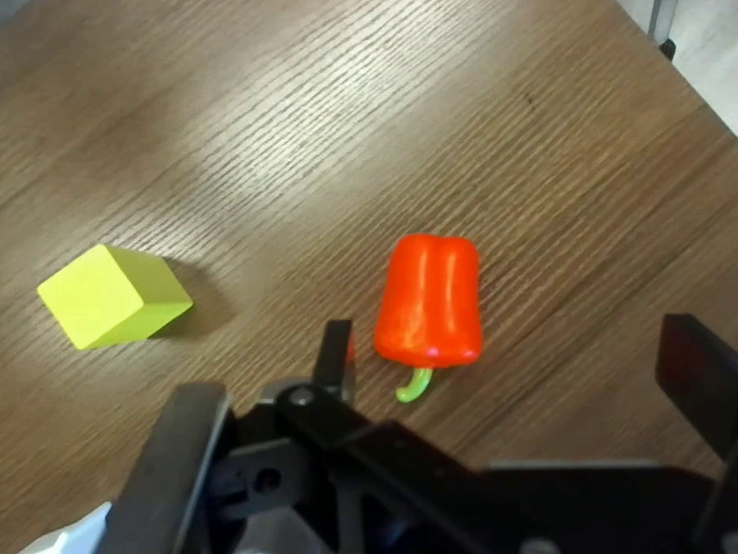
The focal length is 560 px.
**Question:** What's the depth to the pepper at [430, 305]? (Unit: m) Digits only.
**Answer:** 0.242

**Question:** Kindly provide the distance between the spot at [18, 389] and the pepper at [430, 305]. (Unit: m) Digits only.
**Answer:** 0.199

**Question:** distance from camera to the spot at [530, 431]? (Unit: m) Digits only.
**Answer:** 0.274

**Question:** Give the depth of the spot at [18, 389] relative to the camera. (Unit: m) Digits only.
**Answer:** 0.280

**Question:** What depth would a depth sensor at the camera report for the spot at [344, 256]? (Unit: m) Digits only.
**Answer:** 0.279

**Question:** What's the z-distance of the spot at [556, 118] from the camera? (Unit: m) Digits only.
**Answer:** 0.280

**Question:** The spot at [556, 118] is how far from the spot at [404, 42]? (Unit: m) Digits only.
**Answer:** 0.085

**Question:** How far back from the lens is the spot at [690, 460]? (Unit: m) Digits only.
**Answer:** 0.272

